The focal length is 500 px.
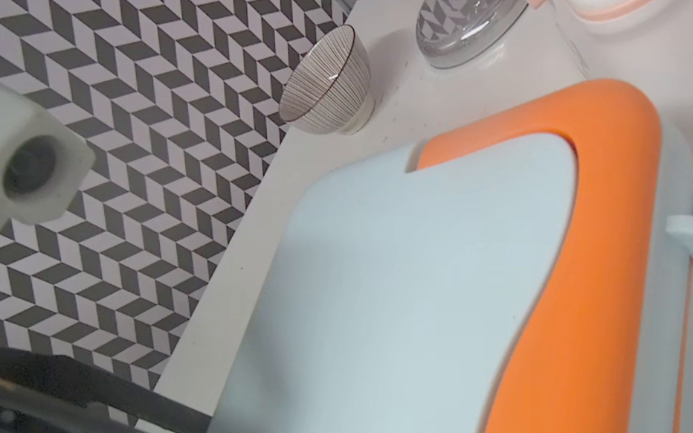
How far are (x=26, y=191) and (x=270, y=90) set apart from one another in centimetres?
58.3

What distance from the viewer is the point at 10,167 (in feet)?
0.654

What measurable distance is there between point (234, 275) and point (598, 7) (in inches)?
20.17

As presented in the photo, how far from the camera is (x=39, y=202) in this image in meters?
0.208

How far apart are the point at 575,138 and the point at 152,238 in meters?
0.642

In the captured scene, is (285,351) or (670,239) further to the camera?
(285,351)

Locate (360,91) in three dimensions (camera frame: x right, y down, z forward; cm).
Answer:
(2.2, -11.5, 56.0)

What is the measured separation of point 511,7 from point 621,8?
0.323 metres

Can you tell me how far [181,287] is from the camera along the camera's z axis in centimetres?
70.6

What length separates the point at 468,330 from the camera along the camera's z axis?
102mm

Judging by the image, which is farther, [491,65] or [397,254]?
[491,65]

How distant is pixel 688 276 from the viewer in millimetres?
99

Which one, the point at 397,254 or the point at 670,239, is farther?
the point at 397,254

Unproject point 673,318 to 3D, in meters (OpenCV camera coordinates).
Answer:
(0.067, 0.018, 0.089)

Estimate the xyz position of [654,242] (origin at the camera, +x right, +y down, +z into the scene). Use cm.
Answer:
(6.3, 0.4, 9.2)

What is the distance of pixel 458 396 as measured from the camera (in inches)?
3.71

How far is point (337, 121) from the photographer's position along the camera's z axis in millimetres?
564

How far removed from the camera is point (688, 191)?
10.6cm

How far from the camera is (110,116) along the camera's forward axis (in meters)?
0.673

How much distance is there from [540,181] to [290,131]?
0.626 metres

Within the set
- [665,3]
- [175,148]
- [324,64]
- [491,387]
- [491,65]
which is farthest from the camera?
[175,148]

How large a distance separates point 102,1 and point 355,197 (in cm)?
59.0

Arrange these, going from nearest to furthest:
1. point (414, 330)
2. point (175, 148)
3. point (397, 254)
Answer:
point (414, 330) < point (397, 254) < point (175, 148)
